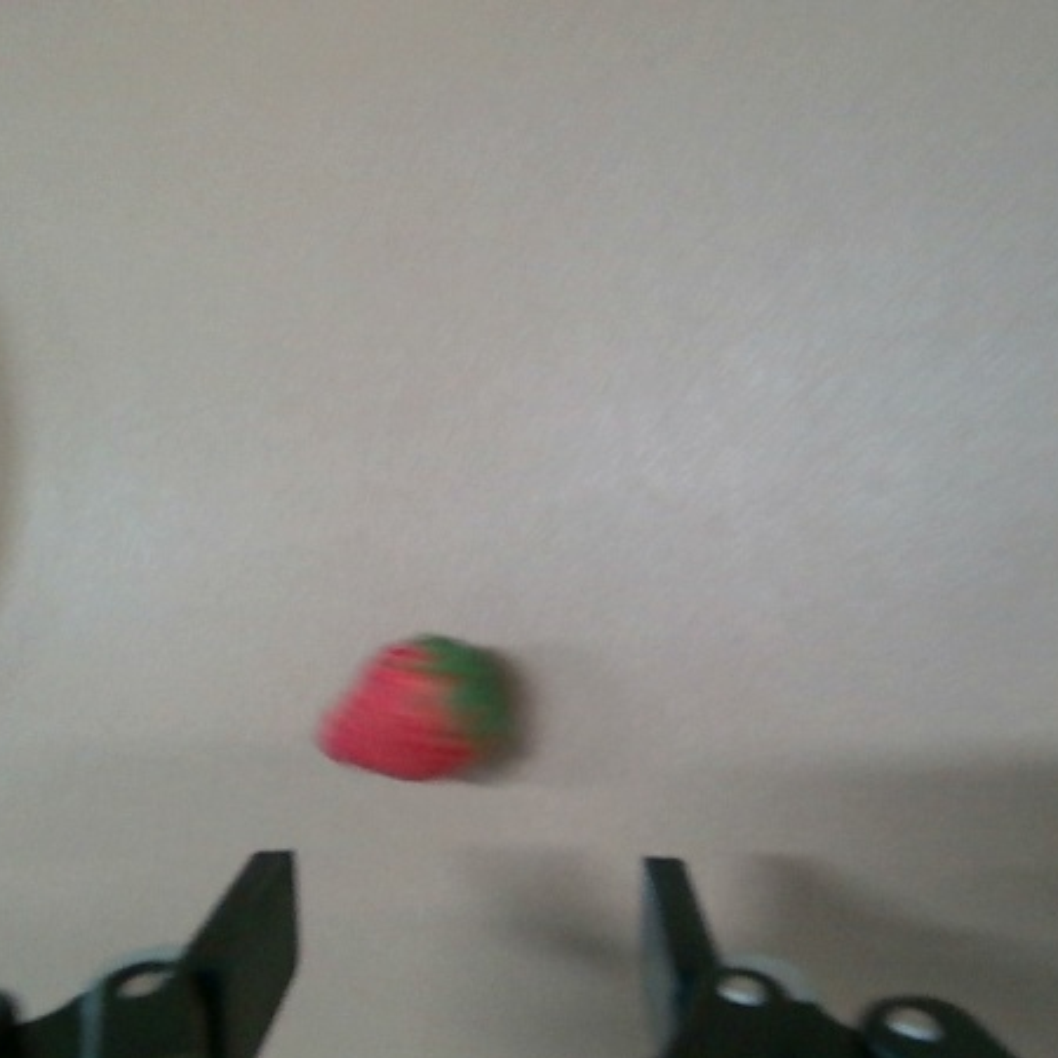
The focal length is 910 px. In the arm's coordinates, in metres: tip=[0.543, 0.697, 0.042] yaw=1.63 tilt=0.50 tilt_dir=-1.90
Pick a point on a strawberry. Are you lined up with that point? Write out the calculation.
Strawberry: pixel (410, 711)
Spot straight below the gripper: (564, 850)
Error right in the image ≈ -0.026 m
Error up in the image ≈ 0.032 m
Image right, in the arm's axes = (cos(yaw), sin(yaw)) = (cos(1.63), sin(1.63)) = (-0.059, 0.998)
Image up, in the arm's axes = (-sin(yaw), cos(yaw)) = (-0.998, -0.059)
Move = error right × image right + error up × image up = -0.026 × (-0.059, 0.998) + 0.032 × (-0.998, -0.059) = (-0.030, -0.028) m
Target = tip + move = (0.543, 0.697) + (-0.030, -0.028) = (0.513, 0.669) m
Distance to move = √((-0.030)² + (-0.028)²) = 0.041 m
Lined up (within 0.02 m)? 0.041 ≥ 0.02, so no
